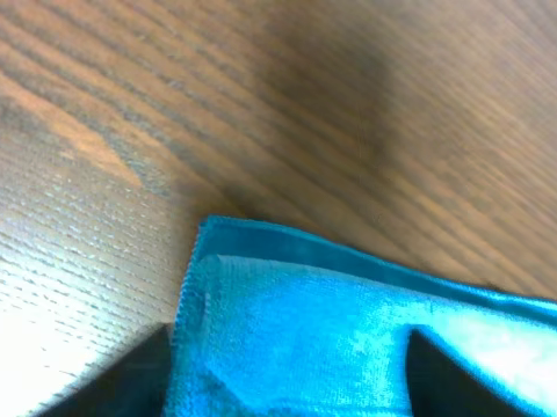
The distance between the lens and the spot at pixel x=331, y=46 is 19.0 cm.
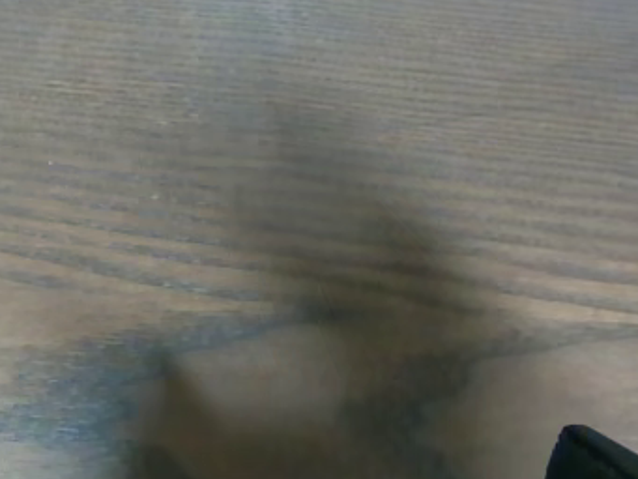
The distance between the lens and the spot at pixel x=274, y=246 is 20.0 cm.
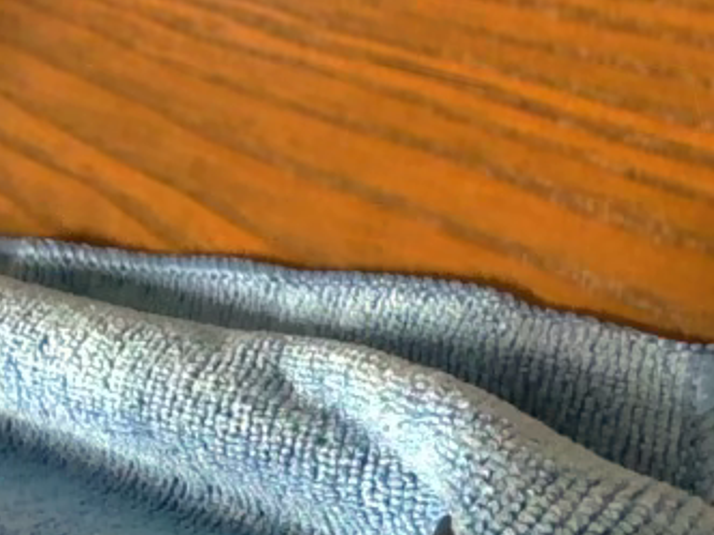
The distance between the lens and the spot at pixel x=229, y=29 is 16.2 cm.
